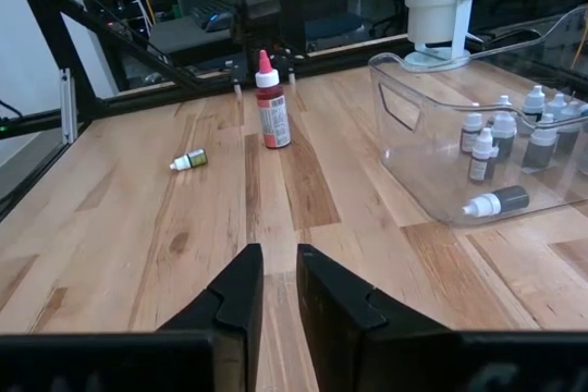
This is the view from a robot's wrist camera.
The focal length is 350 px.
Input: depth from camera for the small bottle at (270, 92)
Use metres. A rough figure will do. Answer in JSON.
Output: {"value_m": 0.43}
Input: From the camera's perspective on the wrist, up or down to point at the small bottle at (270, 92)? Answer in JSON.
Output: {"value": "up"}
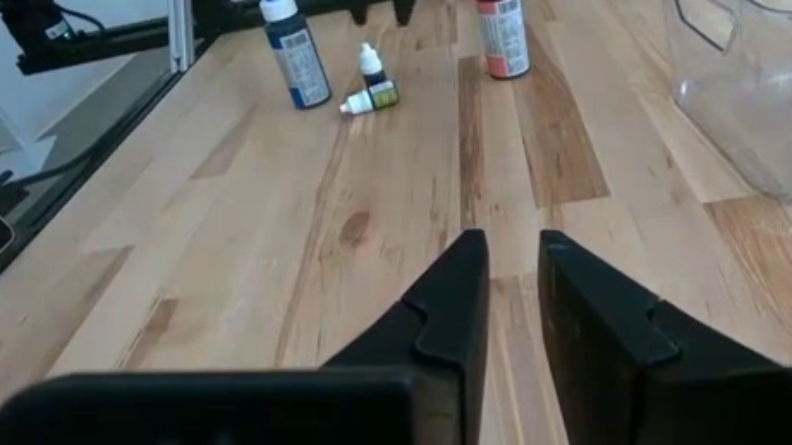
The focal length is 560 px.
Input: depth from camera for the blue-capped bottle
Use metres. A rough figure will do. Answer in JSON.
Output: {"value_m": 0.45}
